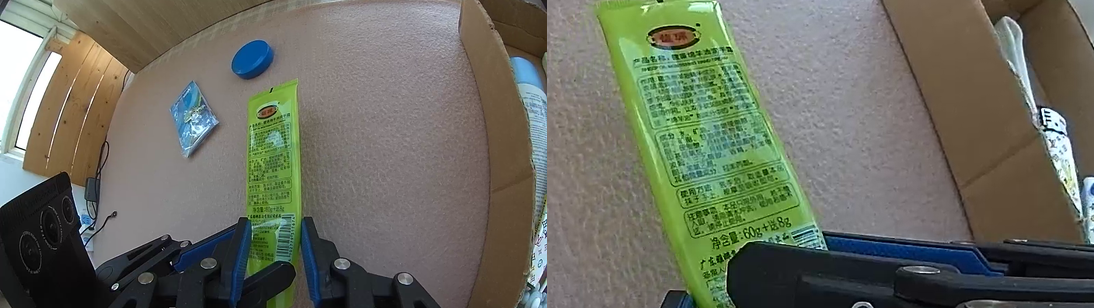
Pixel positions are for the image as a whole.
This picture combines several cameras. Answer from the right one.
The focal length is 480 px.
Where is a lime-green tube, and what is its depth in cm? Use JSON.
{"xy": [696, 130], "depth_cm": 13.4}
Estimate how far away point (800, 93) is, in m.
0.223
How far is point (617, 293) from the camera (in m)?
0.148
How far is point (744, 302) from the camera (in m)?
0.107
